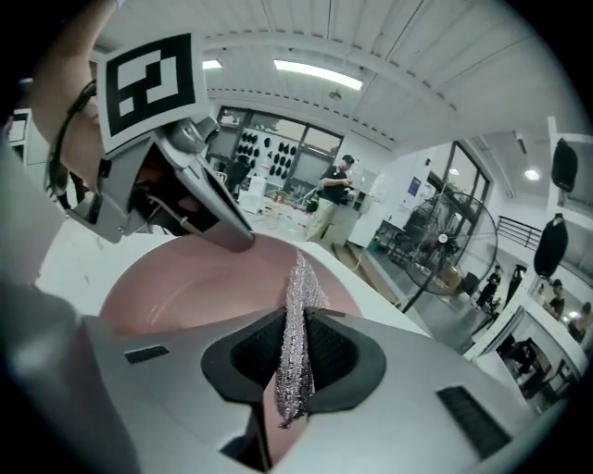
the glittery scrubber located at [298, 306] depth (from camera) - 10 cm
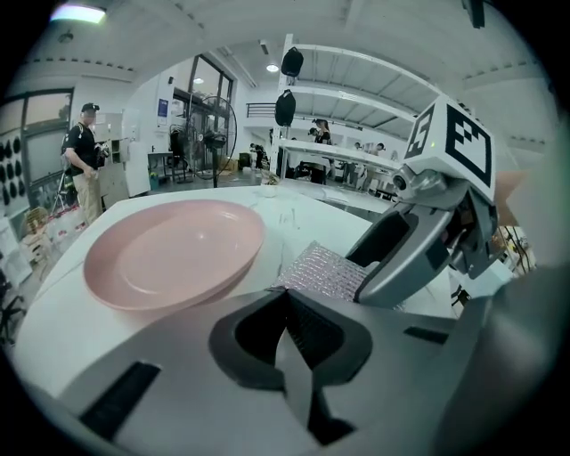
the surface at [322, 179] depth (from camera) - 230 cm
